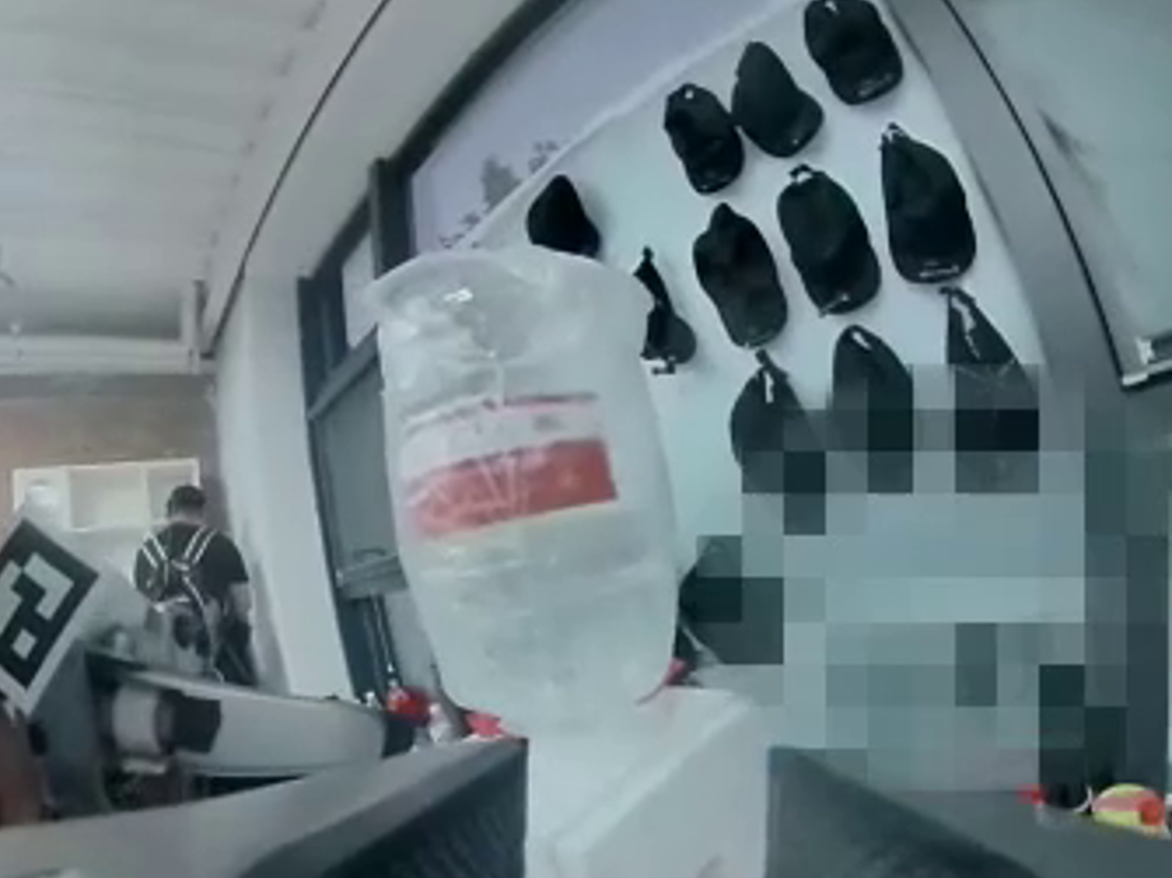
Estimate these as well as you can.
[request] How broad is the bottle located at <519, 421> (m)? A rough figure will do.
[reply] 0.25 meters
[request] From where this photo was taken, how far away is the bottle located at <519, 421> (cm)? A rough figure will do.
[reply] 43 centimeters
